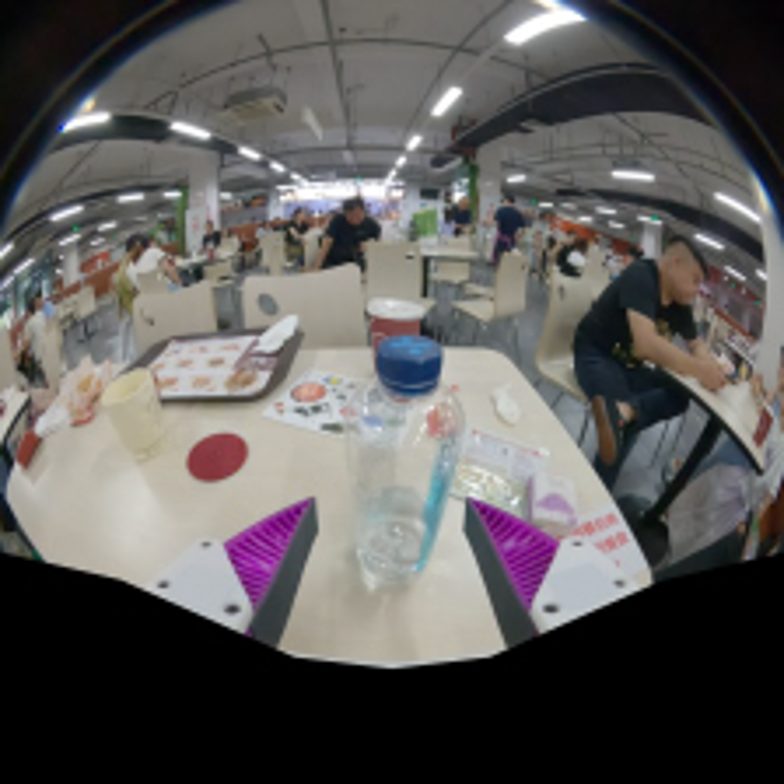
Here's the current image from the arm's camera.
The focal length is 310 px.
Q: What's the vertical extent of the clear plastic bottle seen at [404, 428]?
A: ~20.9 centimeters
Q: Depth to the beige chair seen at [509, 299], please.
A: ~177.6 centimeters
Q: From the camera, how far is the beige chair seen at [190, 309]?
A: ~77.3 centimeters
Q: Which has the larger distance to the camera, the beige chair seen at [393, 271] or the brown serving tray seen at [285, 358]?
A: the beige chair
